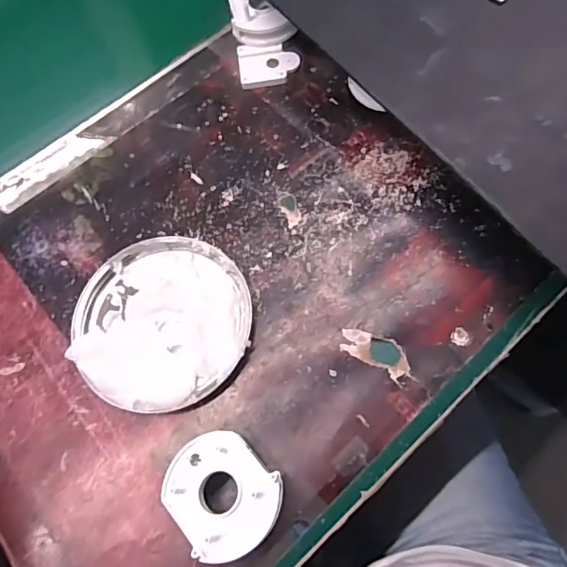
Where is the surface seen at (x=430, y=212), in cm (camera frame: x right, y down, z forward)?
(11.8, -5.7, 37.6)

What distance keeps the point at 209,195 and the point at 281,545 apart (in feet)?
0.87

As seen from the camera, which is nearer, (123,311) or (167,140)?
(123,311)

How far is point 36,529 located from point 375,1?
46.5 cm

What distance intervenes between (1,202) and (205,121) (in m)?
0.18

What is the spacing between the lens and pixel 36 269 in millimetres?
394

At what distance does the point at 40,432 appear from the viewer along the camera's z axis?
0.35 meters

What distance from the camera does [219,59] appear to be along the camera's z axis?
1.490ft

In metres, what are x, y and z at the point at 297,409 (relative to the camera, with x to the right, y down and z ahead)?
(0.010, 0.087, 0.337)

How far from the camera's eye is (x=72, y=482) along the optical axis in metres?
0.34

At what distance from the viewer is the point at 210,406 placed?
34.3 centimetres

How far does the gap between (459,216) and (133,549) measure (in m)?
0.33

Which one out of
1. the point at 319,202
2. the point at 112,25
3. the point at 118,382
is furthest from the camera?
the point at 112,25

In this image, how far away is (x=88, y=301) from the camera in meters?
0.37

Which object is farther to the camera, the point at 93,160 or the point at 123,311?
the point at 93,160

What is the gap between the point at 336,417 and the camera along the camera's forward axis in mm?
332

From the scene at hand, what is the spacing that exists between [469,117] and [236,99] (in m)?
0.21

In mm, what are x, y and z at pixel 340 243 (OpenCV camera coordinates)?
(46, -31, 373)

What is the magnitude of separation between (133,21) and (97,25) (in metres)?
0.06

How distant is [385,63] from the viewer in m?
0.36

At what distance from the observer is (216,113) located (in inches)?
16.98

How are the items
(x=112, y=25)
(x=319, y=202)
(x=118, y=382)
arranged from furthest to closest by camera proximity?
(x=112, y=25) > (x=319, y=202) > (x=118, y=382)

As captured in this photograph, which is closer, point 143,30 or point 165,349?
point 165,349
